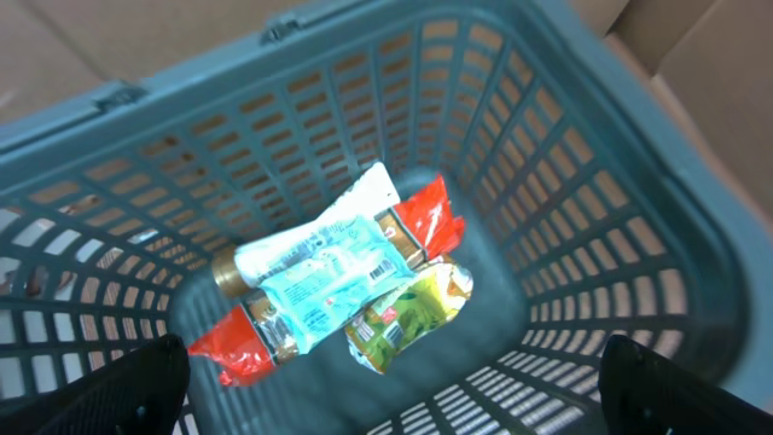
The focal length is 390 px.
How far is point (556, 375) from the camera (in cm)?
27.7
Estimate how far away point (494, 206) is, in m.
0.40
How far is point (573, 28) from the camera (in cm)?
23.1
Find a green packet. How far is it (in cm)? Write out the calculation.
Location: (423, 303)
Endpoints: (354, 355), (465, 270)
Apparent size = √((465 - 354)² + (355 - 270)²) = 140 px
Real size ≈ 13.7 cm
Distance = focal length × real size / apparent size = 390 × 13.7 / 140 = 38.2 cm
